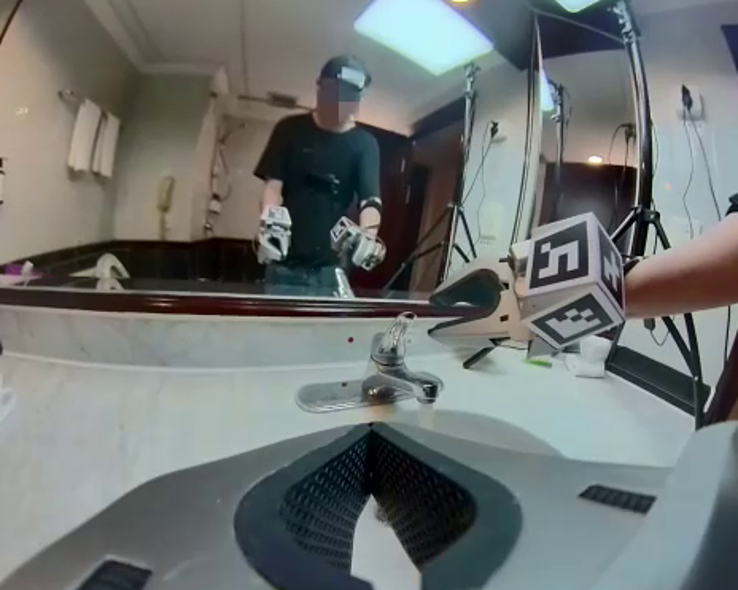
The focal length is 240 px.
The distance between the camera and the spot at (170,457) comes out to 18.8 centimetres.
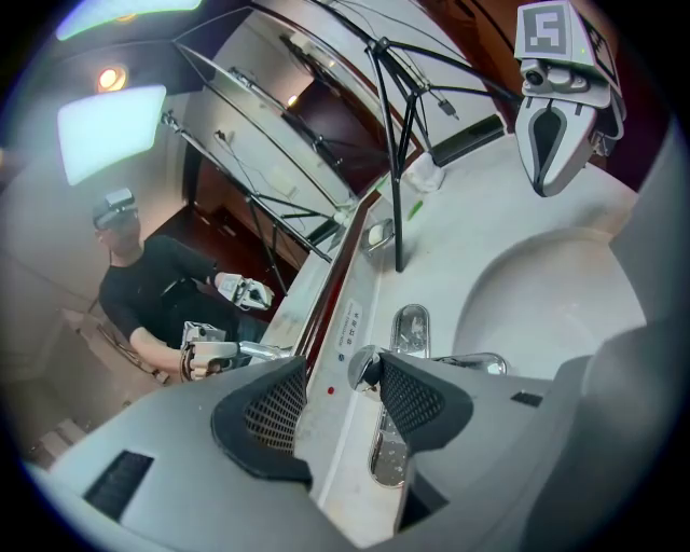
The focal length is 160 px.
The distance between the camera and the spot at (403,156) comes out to 26.2 centimetres.
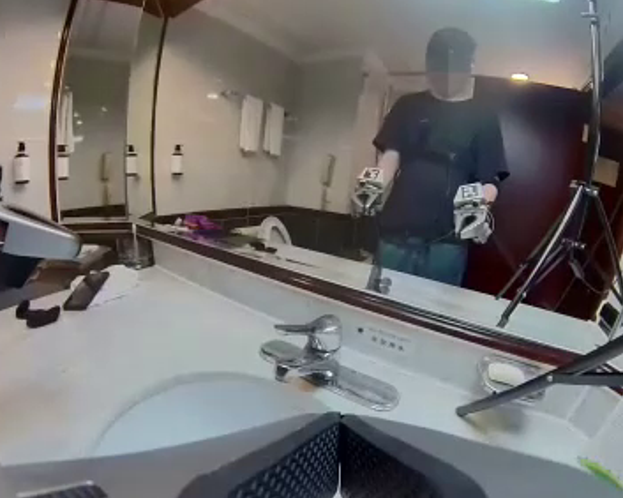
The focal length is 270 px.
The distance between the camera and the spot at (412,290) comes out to 85.2 centimetres.
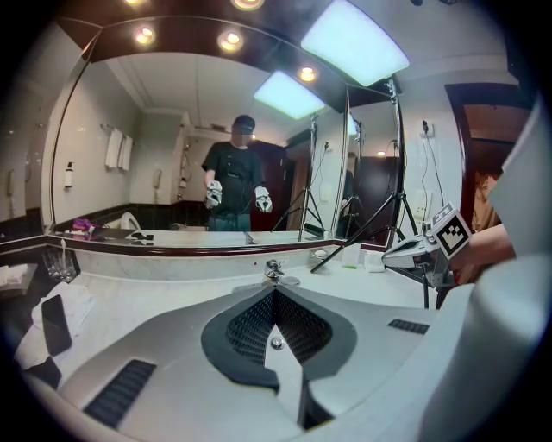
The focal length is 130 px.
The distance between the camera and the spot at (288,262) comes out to 57.5 centimetres.
